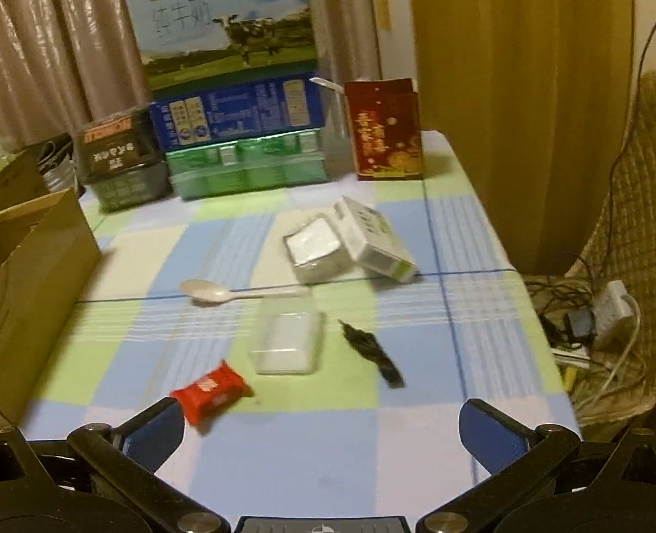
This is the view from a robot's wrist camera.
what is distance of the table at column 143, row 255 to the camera 59.6 cm
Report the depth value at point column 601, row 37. 65.5 cm
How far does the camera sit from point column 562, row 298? 81.1 cm
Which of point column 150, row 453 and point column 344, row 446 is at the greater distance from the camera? point column 344, row 446
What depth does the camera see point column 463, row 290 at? 43.9 cm
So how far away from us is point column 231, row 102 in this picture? 61.0 cm
